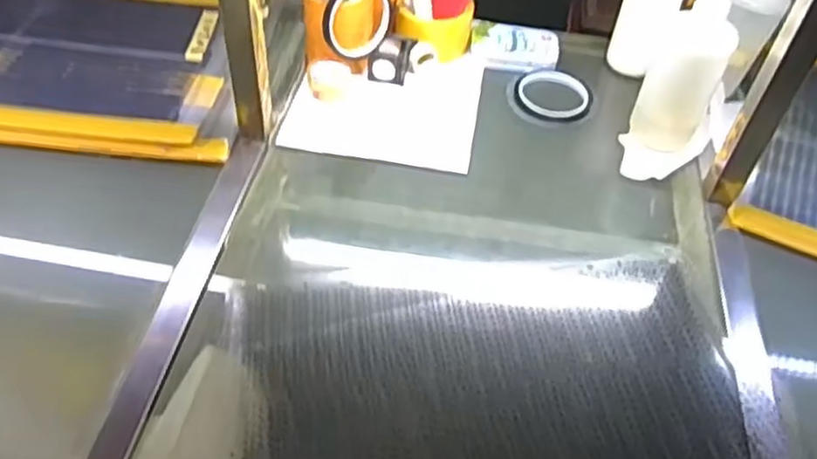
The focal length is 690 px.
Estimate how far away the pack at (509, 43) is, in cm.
87.2
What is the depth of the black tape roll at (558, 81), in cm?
82.3
